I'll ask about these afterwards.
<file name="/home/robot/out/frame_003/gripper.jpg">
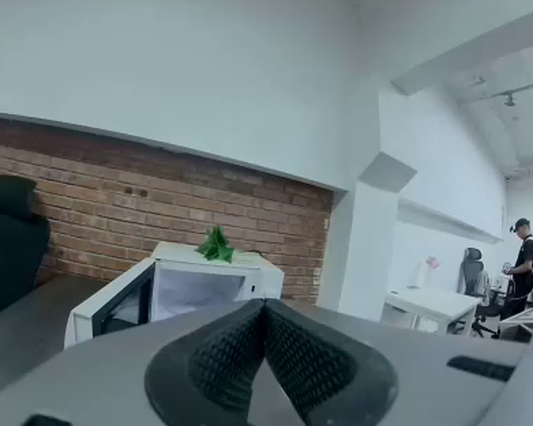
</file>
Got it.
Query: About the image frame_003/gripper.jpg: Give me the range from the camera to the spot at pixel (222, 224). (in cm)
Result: About 102.1 centimetres.
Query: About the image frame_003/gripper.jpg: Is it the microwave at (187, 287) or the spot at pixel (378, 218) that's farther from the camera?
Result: The spot at pixel (378, 218) is further away.
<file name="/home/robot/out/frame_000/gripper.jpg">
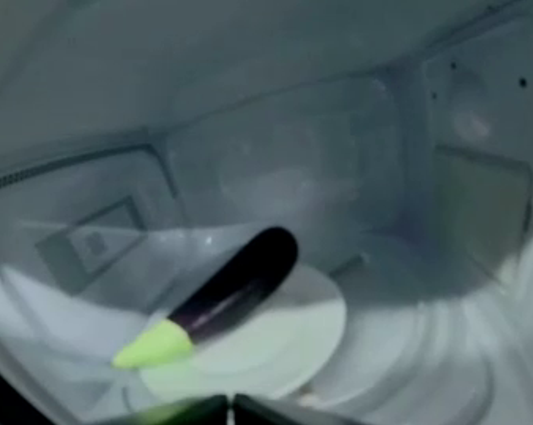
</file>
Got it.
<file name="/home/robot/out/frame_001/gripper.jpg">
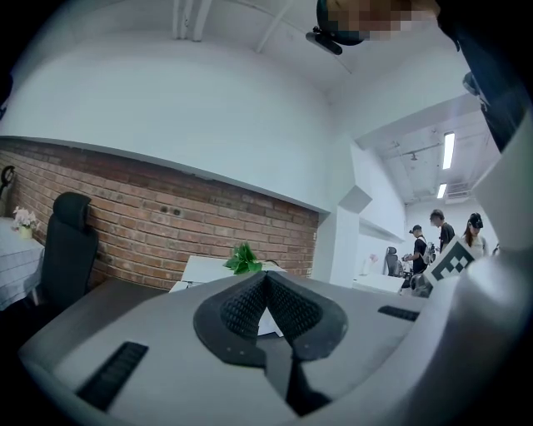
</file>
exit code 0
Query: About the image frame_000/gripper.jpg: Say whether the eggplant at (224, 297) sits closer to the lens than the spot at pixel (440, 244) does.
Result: yes
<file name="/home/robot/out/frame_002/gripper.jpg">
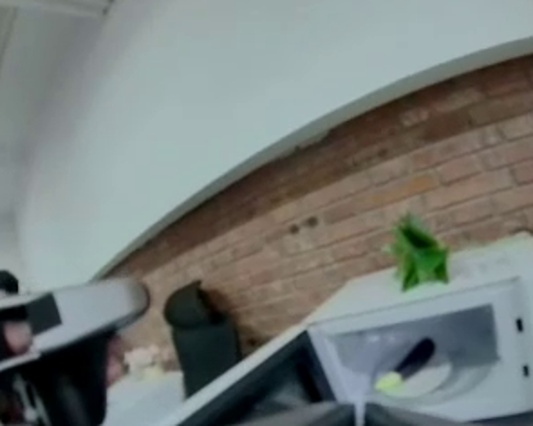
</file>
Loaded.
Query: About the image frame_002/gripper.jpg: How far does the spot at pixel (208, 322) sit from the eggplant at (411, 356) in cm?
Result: Close to 74.3 centimetres.
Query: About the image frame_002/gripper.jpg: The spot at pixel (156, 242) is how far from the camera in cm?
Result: It's about 136.5 centimetres away.
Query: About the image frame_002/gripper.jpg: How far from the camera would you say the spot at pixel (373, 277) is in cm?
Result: Its depth is about 57.2 centimetres.
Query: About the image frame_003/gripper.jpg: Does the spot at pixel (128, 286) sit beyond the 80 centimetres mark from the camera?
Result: no
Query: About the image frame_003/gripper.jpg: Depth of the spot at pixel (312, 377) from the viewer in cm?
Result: Looks like 7.1 centimetres.
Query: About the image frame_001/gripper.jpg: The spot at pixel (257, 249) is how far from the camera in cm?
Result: The depth is 80.0 centimetres.
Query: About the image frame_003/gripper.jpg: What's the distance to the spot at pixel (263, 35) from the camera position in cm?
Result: Approximately 93.9 centimetres.
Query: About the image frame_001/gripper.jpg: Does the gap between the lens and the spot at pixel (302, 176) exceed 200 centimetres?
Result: no
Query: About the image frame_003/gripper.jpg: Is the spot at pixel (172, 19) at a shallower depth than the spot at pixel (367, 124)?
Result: yes
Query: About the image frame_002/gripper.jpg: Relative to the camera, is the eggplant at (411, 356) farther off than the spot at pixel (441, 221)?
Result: no
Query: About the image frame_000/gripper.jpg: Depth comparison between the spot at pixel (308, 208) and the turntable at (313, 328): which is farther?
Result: The spot at pixel (308, 208) is further.
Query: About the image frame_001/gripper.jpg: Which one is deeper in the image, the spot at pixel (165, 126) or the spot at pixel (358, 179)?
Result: the spot at pixel (358, 179)
